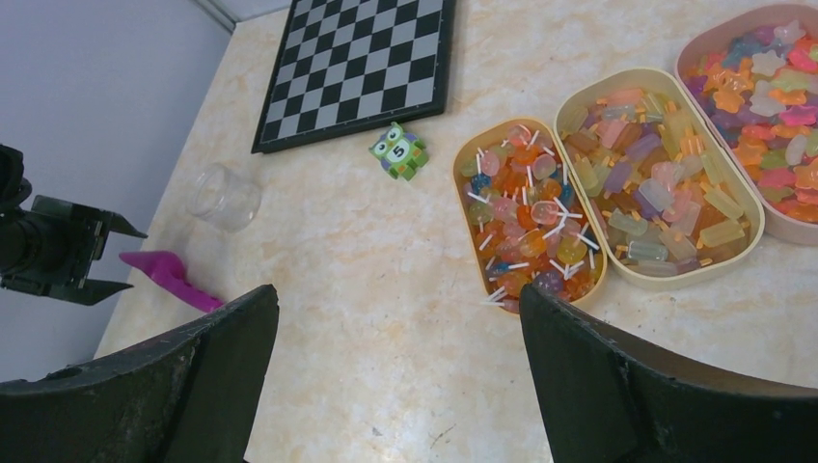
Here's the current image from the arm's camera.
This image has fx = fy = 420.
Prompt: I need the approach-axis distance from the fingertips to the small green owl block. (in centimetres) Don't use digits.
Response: thirty-one centimetres

